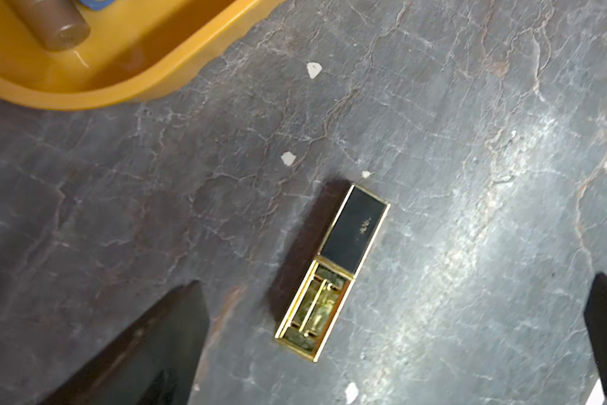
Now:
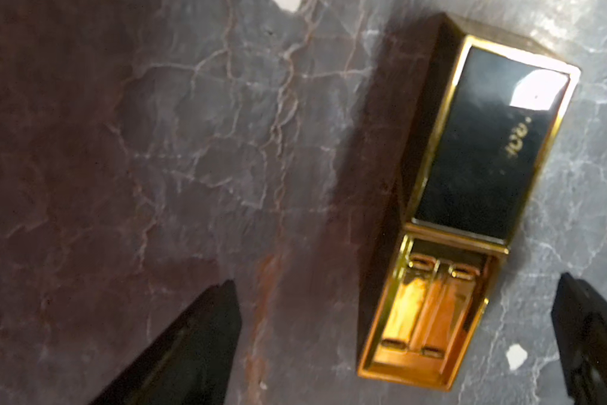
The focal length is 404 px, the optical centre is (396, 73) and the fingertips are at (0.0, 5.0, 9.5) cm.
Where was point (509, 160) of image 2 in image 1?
[360, 234]
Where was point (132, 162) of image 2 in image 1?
[191, 217]
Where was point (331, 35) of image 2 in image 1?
[301, 179]
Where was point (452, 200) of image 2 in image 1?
[335, 248]
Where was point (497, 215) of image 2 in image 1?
[352, 260]
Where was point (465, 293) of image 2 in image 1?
[332, 299]
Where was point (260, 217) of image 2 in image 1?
[239, 262]
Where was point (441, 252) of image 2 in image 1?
[327, 274]
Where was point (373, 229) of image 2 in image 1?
[292, 281]
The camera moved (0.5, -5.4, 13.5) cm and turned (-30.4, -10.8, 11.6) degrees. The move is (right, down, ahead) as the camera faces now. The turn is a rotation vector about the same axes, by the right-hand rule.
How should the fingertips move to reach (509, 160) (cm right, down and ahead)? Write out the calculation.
In image 1: (360, 234)
Lens distortion: small, but non-square pixels can throw off triangulation
Estimated depth ≈ 7.7 cm
Right of the camera ≈ 2.1 cm
Down from the camera ≈ 1.5 cm
Offset = (right, down, depth) − fingertips = (2.1, 1.5, 7.7) − (0.0, 5.0, 9.5) = (2.1, -3.5, -1.8) cm
Between the fingers? no
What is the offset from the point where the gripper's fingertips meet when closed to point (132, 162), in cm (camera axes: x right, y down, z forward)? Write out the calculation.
In image 1: (191, 217)
Lens distortion: small
Corrected for the turn = (191, 217) rotated by (30.4, 10.8, -11.6) degrees = (297, 21)
Parallax in x = 297 − 132 = 165 px
Pixels from centre = 297 − 396 = -99 px
Depth = (focal length × move right − pixels from centre × move ahead) ÷ parallax = (404 × 0.5 − (-99) × 13.5) ÷ 165 = (202 − (-1336.5)) ÷ 165 = 1538.5 ÷ 165 = 9.3 cm
Right of the camera ≈ -6.1 cm
Down from the camera ≈ 1.9 cm
Offset = (right, down, depth) − fingertips = (-6.1, 1.9, 9.3) − (0.0, 5.0, 9.5) = (-6.1, -3.1, -0.2) cm
Between the fingers? no
